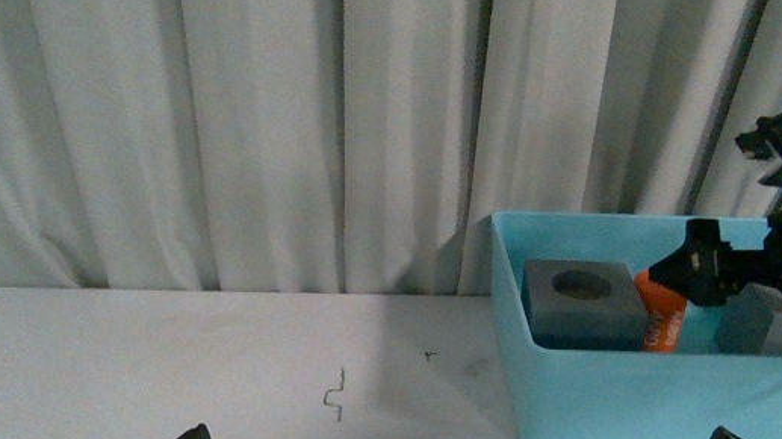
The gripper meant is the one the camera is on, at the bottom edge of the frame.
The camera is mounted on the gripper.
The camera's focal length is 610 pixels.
Measured against the claw, the box at pixel 636,410 lies right.
In the gripper's forward direction, the gap from the tips to the box at pixel 636,410 measures 25.4 cm.
